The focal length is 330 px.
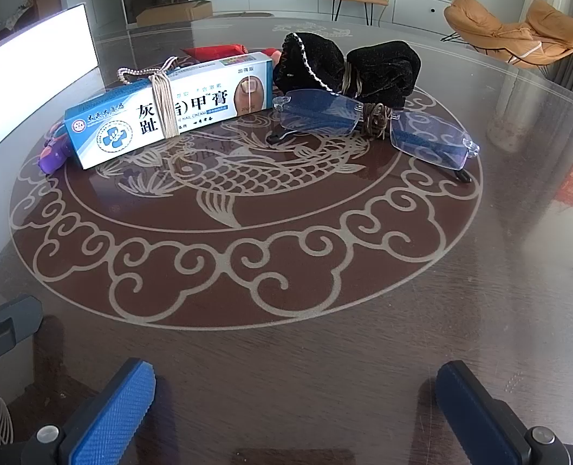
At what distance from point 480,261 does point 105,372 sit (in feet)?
0.544

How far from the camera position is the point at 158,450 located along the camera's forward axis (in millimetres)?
86

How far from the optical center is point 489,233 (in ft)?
0.478

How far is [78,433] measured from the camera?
0.188 feet

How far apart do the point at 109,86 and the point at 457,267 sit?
1.170 feet

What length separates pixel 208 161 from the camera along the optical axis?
18.5 cm

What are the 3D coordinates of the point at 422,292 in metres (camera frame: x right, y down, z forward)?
(0.055, 0.024, 0.125)

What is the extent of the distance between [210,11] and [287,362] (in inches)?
121.58

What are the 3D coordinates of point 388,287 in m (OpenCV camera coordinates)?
(0.041, 0.022, 0.127)

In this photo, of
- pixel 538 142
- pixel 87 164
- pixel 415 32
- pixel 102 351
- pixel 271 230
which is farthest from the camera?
pixel 415 32

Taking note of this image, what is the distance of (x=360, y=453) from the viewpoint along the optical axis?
0.281 feet

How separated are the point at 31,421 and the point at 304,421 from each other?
11.0 cm

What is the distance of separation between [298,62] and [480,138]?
0.140m

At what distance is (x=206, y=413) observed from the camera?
0.096m

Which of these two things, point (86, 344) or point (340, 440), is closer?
point (340, 440)

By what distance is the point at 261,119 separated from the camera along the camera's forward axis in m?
0.215

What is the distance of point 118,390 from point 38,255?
0.374 ft

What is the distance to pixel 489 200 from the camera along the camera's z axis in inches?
6.39

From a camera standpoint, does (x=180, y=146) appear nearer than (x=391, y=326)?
No

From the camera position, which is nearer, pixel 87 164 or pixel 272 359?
pixel 272 359

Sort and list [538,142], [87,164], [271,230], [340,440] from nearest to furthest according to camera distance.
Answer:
[340,440], [271,230], [87,164], [538,142]

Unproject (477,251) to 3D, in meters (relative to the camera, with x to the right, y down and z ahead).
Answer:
(0.090, 0.007, 0.138)

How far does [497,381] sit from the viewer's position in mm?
97
